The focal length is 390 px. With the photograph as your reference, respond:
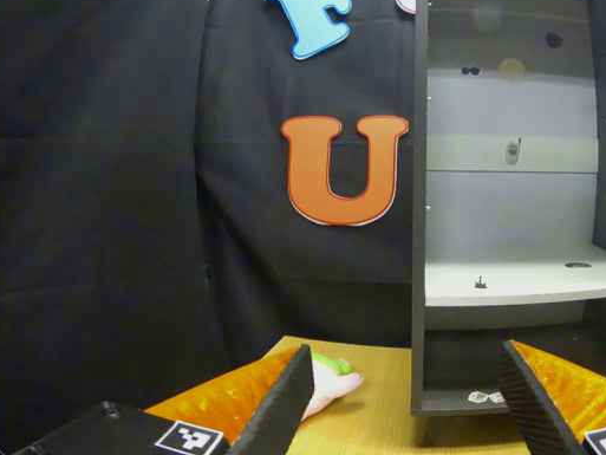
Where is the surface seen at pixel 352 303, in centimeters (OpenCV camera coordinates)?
(11.6, 21.5, 91.5)

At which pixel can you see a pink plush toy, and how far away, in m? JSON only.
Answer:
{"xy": [327, 388], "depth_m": 0.599}

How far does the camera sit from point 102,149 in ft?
2.567

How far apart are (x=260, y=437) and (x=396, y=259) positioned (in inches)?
31.54

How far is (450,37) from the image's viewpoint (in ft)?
1.994

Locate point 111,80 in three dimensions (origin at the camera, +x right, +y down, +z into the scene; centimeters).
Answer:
(-49.9, -36.4, 76.4)

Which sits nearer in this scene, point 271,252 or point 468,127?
point 468,127

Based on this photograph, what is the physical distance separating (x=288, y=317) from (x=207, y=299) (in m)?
0.234

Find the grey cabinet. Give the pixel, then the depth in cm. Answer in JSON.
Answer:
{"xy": [534, 145], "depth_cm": 58.9}

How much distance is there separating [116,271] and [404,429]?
28.57 inches

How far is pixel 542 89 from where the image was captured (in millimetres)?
566

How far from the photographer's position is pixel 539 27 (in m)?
0.543

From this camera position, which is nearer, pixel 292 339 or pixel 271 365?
pixel 271 365

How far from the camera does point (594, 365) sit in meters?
0.441

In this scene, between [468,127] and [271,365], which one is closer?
[271,365]

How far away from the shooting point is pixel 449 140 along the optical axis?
0.642 meters

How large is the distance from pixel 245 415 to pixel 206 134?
3.188ft

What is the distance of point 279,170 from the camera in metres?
0.946

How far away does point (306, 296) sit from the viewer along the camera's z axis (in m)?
0.955
